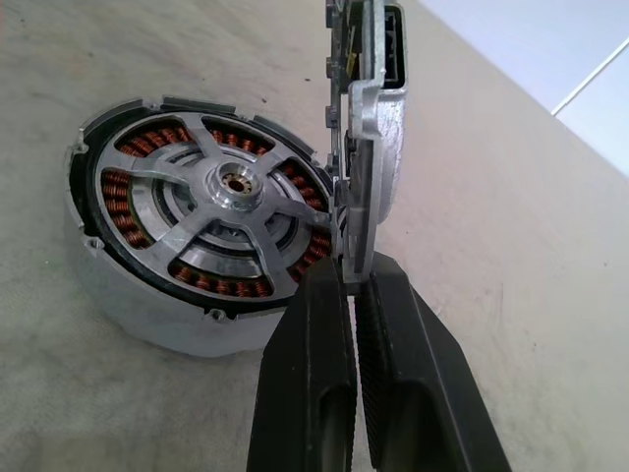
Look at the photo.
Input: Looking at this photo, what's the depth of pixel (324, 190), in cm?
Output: 16.7
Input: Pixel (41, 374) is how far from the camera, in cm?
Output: 11.5
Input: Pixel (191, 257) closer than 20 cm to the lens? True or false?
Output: true
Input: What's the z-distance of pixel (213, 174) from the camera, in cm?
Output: 13.9
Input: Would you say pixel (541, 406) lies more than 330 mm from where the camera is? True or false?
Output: false
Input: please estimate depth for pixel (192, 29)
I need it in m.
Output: 0.264
